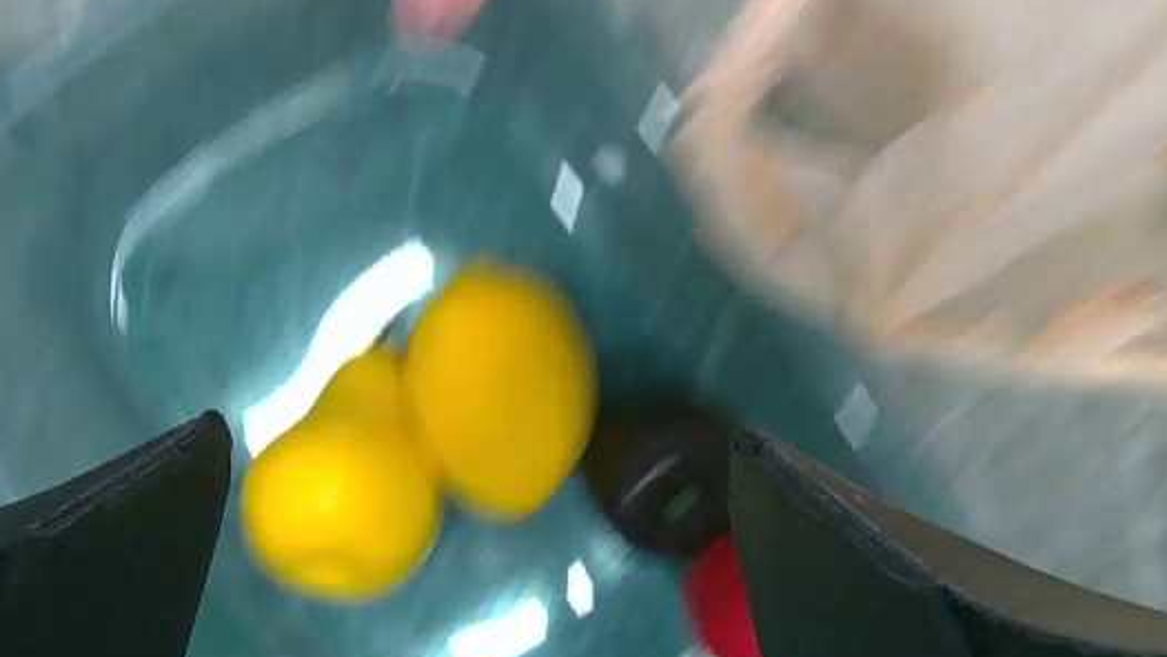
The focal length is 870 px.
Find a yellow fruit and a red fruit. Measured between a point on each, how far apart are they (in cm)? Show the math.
Yellow fruit: at (502, 385), depth ≈ 30.3 cm
Red fruit: at (715, 589), depth ≈ 30.9 cm
Difference across the image ≈ 10.5 cm
Depth difference = 30.9 - 30.3 = 0.6 cm
Total distance = √(difference across the image² + depth difference²) = √(10.5² + 0.6²) = 10.5 cm
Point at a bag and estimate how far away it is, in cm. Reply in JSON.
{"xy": [950, 140], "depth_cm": 23.3}
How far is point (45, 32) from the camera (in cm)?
35.8
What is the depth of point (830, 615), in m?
0.10
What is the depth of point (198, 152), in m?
0.36
